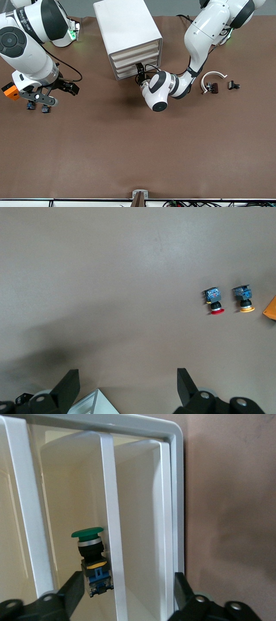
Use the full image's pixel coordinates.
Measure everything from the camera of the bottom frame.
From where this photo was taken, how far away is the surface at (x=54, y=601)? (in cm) It's 10.3 cm away.
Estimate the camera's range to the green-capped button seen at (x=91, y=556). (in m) Its depth is about 0.201 m.
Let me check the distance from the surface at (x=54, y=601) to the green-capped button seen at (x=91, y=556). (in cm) My estimate is 9.8 cm.
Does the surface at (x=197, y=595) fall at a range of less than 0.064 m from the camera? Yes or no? no
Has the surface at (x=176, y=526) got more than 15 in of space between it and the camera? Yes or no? no
